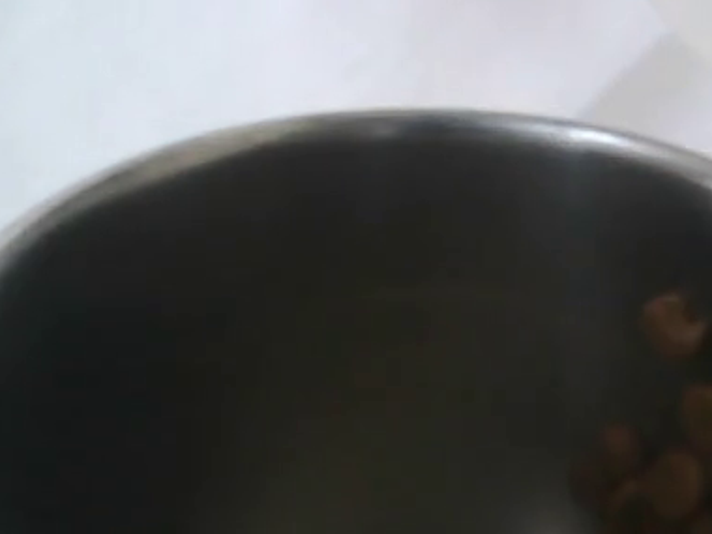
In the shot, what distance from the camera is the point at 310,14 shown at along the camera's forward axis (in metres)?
0.312

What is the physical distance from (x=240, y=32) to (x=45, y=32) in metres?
0.060

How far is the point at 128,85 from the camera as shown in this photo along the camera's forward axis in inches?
12.04

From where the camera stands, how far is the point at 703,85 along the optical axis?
0.318 meters

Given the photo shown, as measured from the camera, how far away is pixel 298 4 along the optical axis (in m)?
0.311

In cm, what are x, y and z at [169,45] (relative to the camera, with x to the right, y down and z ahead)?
(-5.9, -7.1, 30.7)

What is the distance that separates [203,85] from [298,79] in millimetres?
31

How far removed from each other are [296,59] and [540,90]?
0.083 m

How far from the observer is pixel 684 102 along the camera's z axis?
31.7cm

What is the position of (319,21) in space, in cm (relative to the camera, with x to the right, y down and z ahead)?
(-1.2, -8.2, 31.2)

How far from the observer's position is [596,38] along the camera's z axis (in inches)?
12.47

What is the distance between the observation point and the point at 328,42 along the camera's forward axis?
0.312 m

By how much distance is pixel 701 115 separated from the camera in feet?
1.042

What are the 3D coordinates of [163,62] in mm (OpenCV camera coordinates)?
(-61, -66, 307)

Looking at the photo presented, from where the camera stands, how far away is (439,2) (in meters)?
0.314
